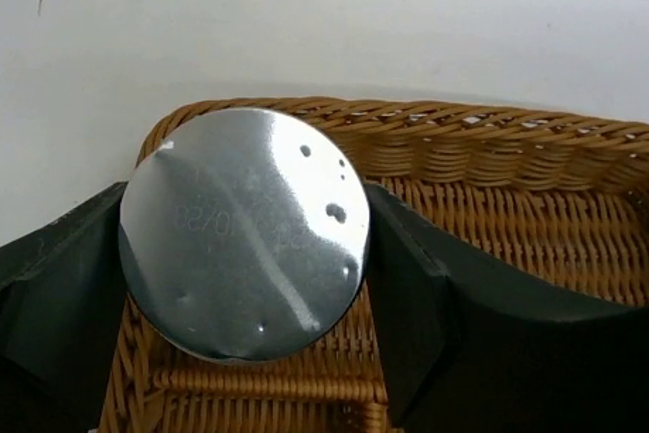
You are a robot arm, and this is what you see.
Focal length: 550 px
Query: I'd like to know the width of the silver-lidded jar. Report lengths in cm.
Result: 5.0 centimetres
Query: Tell me the distance from the viewpoint to the silver-lidded jar. Report lengths in cm.
Result: 11.1 centimetres
